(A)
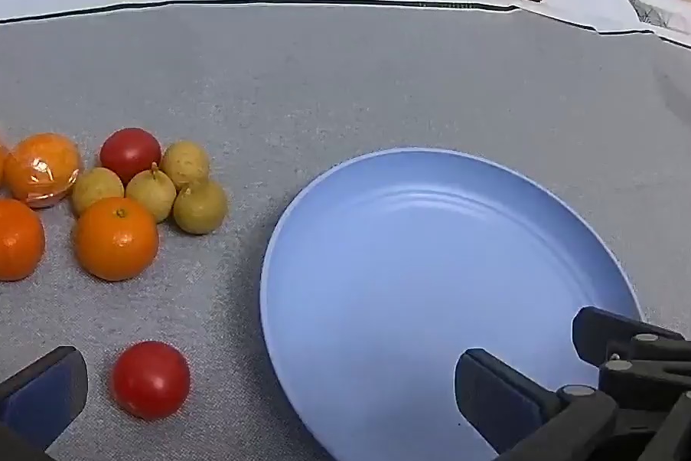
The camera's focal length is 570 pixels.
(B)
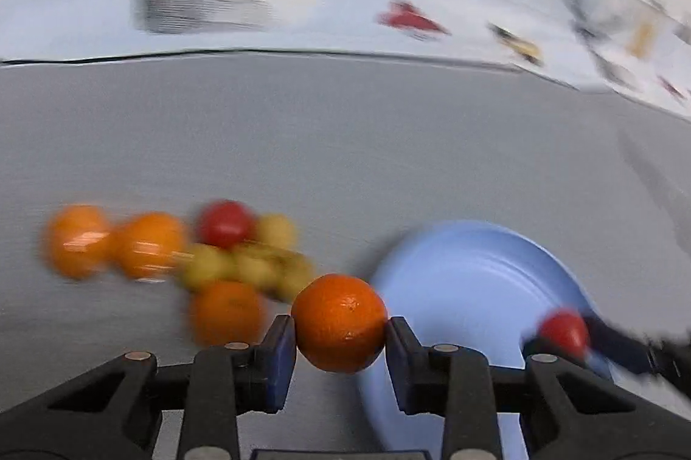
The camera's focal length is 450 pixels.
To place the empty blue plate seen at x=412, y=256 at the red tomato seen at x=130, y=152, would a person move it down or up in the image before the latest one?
Up

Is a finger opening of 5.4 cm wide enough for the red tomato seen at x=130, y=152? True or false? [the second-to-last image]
True

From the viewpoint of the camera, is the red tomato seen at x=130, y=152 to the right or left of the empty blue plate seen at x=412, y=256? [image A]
Left

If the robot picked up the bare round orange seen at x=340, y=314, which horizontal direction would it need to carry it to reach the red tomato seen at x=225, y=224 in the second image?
Left

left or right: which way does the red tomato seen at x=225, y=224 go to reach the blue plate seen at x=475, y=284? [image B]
Right

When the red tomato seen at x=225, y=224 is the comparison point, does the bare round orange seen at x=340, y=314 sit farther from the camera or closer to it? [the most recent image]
Closer

